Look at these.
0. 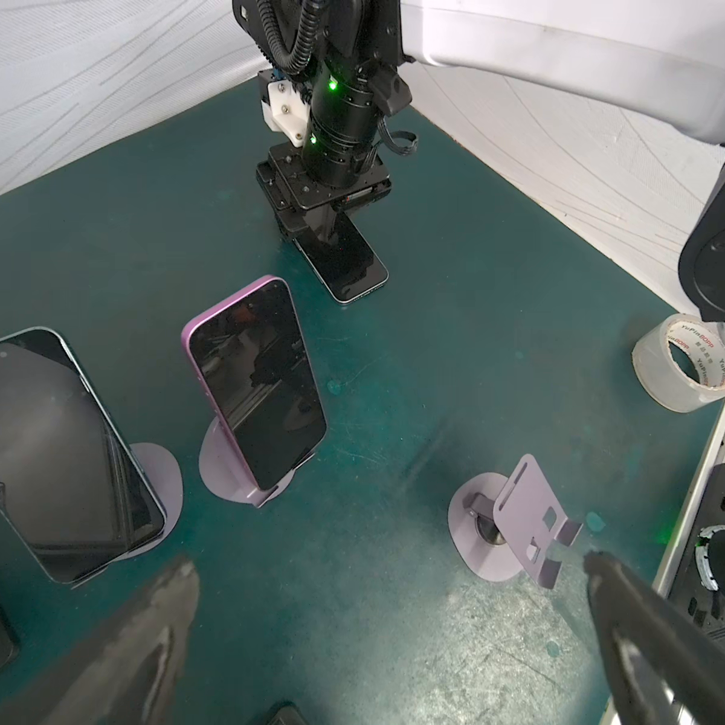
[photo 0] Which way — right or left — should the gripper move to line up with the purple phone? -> left
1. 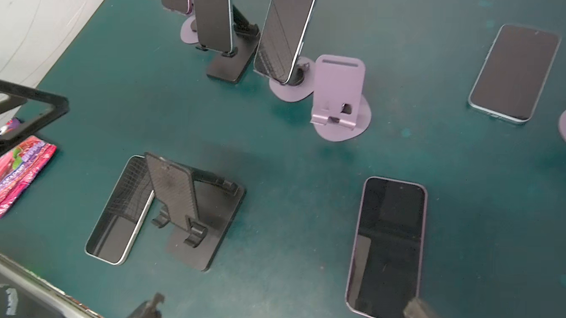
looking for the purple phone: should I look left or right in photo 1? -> right
